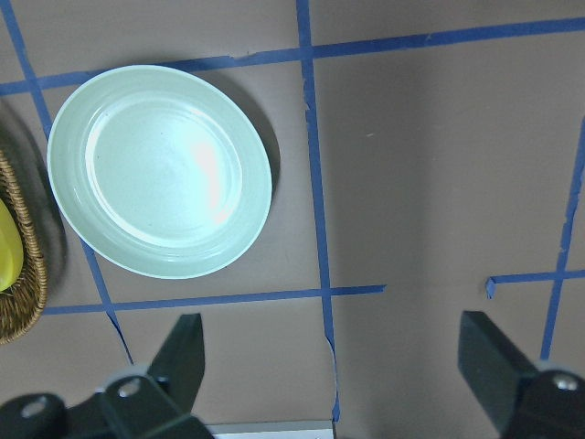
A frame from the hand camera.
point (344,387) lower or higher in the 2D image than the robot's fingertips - Lower
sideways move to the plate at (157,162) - Left by 0.145 meters
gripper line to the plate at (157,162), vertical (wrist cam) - Up by 0.041 meters
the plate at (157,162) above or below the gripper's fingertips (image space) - Above
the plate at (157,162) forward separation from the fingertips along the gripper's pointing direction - 0.237 meters
